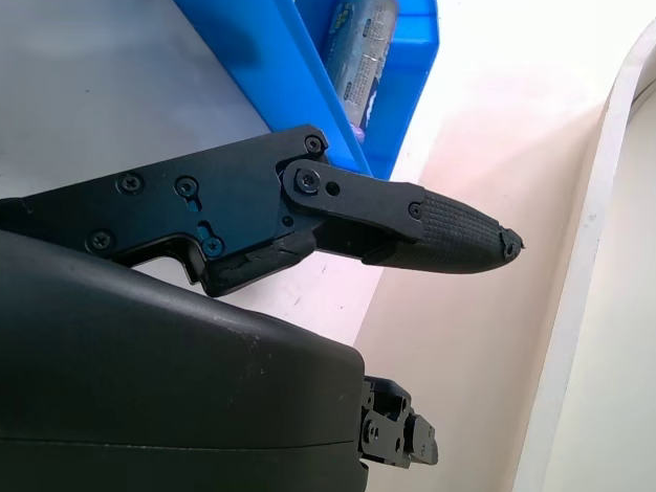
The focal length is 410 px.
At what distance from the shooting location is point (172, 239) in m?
0.075

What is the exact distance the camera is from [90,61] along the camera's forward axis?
0.177 m

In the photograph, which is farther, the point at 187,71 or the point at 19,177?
the point at 187,71

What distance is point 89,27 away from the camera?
0.174 meters

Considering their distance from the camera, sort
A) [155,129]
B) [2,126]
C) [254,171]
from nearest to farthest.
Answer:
[254,171] → [2,126] → [155,129]

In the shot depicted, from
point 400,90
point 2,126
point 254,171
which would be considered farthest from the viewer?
point 400,90

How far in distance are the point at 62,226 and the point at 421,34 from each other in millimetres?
352

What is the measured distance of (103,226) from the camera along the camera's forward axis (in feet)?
0.228

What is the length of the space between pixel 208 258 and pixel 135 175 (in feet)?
0.062

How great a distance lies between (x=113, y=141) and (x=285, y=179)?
149 millimetres

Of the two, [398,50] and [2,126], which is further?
[398,50]

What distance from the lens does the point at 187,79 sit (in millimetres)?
225

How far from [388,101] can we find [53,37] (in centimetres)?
24.8

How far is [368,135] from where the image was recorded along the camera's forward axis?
0.339 m

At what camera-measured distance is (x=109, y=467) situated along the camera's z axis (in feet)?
0.174

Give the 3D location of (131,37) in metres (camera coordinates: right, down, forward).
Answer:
(-0.091, -0.097, 0.191)

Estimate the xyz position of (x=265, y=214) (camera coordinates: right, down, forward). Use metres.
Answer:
(-0.012, -0.006, 0.081)

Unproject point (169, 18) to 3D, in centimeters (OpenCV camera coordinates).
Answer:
(-8.0, -11.4, 20.7)

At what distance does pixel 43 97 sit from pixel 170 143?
0.067m

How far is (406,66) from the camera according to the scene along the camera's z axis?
355 millimetres

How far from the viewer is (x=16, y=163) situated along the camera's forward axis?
0.160m

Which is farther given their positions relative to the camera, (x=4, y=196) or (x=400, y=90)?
(x=400, y=90)

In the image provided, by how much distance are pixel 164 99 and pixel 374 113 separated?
185mm
